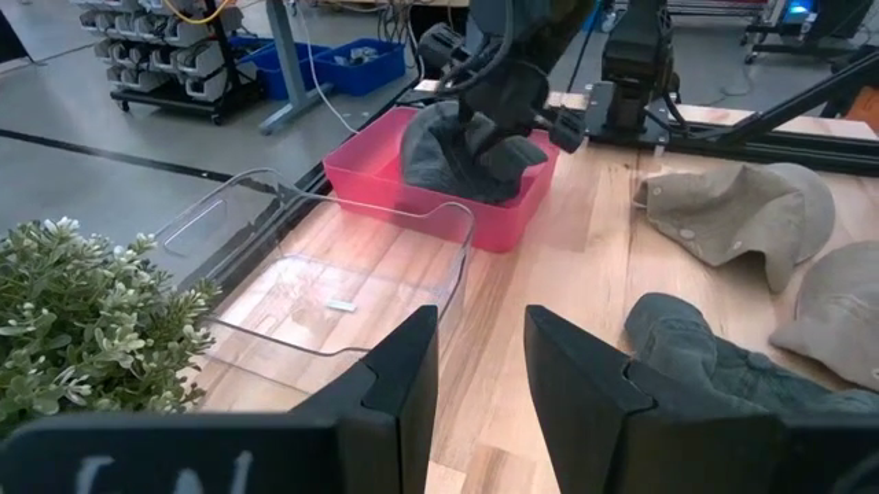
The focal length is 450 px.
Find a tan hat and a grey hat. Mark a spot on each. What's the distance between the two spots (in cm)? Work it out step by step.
Tan hat: at (746, 207), depth ≈ 48.1 cm
Grey hat: at (484, 180), depth ≈ 49.8 cm
Difference in the image plane ≈ 28.7 cm
Depth difference = 49.8 − 48.1 = 1.7 cm
Distance = √(difference in the image plane² + depth difference²) = √(28.7² + 1.7²) = 28.8 cm
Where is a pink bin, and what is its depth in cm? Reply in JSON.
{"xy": [504, 221], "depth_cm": 46.5}
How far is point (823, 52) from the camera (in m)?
3.143
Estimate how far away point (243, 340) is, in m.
0.422
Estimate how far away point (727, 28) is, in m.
3.958
